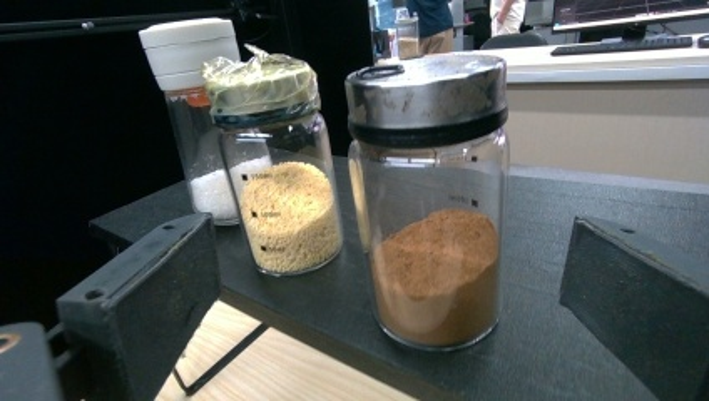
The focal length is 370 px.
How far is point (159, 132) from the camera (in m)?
1.20
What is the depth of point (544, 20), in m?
3.97
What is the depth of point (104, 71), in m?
1.05
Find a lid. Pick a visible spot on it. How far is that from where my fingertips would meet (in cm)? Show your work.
Where the fingertips would meet: pixel (382, 222), depth ≈ 11.2 cm
Lid: pixel (427, 101), depth ≈ 10.5 cm
Forward = object depth - fingertip depth = 10.5 - 11.2 = -0.7 cm
Right of the fingertips ≈ 1.2 cm
Down from the fingertips ≈ -3.6 cm
Total distance = √(forward² + right² + down²) = √((-0.7)² + 1.2² + (-3.6)²) = 3.9 cm
